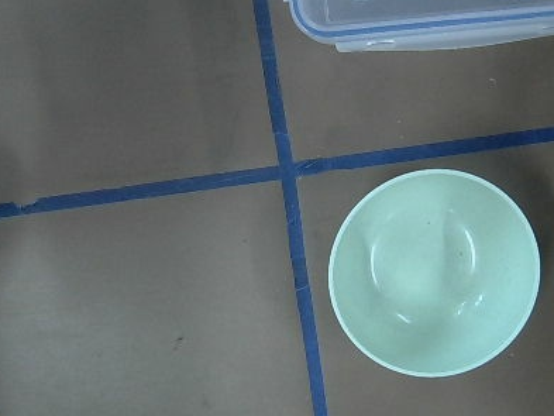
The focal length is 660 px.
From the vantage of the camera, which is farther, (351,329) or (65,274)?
(65,274)

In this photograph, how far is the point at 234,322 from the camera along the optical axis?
475mm

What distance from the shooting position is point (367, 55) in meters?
0.448

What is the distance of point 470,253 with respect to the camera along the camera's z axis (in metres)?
0.445

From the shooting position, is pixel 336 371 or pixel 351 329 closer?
pixel 351 329

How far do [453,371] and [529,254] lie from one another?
90mm

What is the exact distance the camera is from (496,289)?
43.3 cm

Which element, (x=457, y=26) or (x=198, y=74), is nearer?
(x=457, y=26)

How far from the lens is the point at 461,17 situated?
1.200ft

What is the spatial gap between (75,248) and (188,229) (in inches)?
3.18

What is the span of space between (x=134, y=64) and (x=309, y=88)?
119 millimetres

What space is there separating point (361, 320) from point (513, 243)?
0.111m

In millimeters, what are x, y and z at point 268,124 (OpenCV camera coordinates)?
(-5, -57, 457)

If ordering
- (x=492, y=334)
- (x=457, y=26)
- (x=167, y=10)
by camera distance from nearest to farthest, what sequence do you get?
(x=457, y=26), (x=492, y=334), (x=167, y=10)

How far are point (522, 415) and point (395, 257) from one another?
0.519ft

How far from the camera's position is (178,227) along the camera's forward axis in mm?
469

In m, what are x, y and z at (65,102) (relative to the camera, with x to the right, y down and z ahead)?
(-0.143, -0.071, 0.464)

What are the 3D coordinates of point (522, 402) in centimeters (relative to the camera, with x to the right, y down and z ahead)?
(18.2, 14.5, 46.9)

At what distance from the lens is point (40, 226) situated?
475 mm

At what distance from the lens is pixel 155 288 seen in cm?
47.5

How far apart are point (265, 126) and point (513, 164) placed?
6.88 inches

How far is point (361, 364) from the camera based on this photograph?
1.552 ft

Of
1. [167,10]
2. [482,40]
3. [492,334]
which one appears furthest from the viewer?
[167,10]
